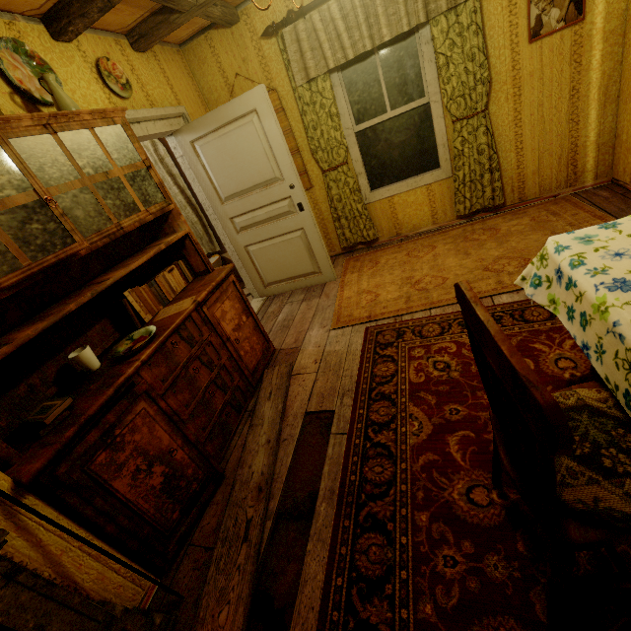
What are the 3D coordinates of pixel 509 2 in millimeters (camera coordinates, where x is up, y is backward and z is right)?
(2816, -2838, 1743)

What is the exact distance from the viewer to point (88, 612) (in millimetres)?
1246

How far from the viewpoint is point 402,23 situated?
9.66 feet

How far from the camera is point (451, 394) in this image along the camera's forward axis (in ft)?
6.40

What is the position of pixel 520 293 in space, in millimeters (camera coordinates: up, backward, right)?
(176, -2500, 1621)

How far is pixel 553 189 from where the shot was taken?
358 centimetres

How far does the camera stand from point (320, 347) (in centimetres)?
289

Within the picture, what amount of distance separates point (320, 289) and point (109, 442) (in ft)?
9.09

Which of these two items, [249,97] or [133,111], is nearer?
[133,111]

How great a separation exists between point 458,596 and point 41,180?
2647mm

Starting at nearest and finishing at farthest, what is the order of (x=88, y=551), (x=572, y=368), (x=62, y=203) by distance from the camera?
1. (x=88, y=551)
2. (x=62, y=203)
3. (x=572, y=368)

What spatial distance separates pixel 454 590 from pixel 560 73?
4.24 metres

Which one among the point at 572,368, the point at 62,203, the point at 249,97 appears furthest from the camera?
the point at 249,97

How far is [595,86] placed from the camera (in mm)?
3027

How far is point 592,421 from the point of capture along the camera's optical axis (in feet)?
3.18

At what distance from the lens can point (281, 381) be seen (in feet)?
8.60

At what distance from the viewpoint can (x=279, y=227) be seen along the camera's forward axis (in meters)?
3.64

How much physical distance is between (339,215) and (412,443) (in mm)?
3124

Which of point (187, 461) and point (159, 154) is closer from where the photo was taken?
point (187, 461)

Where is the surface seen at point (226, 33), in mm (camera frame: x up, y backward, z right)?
(3055, -3412, -965)

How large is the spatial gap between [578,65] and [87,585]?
520 cm

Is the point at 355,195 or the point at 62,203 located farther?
the point at 355,195

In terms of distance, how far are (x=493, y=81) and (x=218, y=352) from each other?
12.2 ft
